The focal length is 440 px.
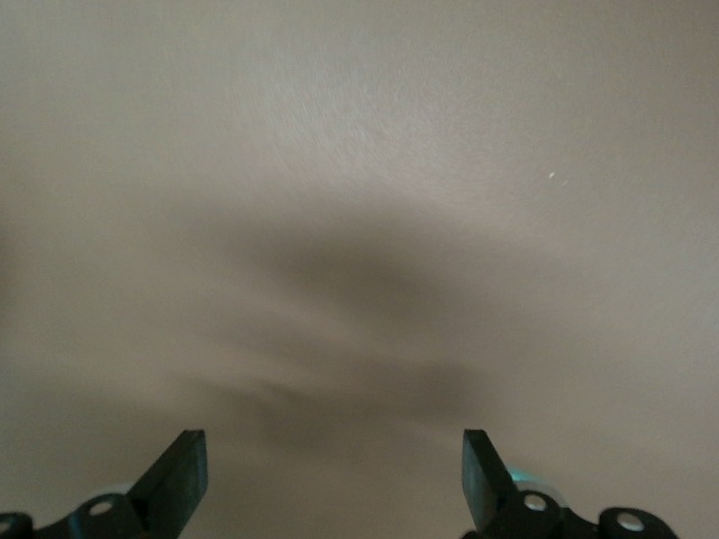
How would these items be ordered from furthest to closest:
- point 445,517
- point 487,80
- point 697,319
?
point 445,517 > point 697,319 > point 487,80

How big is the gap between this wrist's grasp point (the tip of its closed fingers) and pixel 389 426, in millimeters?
61

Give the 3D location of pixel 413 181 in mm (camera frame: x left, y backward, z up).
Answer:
(-23, -194, 41)

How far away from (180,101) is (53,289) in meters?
0.108

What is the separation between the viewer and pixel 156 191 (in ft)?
0.643

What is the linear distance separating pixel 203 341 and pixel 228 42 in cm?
13.5

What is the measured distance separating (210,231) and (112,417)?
110 millimetres

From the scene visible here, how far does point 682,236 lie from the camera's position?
198mm

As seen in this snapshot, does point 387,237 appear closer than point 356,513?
Yes

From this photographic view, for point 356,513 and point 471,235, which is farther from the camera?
point 356,513

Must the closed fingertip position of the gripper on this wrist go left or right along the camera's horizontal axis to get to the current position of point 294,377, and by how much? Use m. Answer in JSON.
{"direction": "left", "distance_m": 0.023}

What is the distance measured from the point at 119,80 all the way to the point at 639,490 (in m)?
0.320

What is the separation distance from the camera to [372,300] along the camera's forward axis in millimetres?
206

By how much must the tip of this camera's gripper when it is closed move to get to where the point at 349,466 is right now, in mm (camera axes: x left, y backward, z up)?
(-4, -59, -37)

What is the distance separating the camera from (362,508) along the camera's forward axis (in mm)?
228

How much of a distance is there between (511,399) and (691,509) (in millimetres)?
117

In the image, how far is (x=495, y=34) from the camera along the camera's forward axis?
182 millimetres

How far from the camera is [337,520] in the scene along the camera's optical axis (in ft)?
0.754

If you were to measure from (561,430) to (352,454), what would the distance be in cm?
10.7

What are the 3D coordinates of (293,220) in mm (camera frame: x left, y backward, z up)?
(31, -198, 24)

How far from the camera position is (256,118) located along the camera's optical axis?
0.189 meters

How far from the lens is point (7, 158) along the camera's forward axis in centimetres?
19.3

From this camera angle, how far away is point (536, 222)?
0.648 ft

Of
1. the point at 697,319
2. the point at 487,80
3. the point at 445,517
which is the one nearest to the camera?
the point at 487,80

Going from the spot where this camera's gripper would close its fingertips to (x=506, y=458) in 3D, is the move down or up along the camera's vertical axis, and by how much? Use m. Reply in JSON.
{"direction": "down", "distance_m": 0.032}

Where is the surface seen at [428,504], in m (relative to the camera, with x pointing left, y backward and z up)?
(-0.035, -0.228, -0.121)
